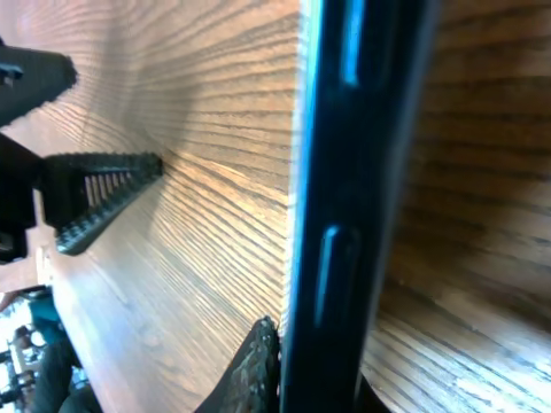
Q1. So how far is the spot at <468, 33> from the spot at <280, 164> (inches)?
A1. 3.2

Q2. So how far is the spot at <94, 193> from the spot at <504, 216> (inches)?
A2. 9.4

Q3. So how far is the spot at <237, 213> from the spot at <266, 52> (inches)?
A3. 3.0

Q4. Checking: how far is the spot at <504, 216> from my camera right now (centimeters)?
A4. 8.7

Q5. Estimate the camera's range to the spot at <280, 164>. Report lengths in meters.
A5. 0.151

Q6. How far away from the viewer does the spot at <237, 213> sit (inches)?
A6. 7.2

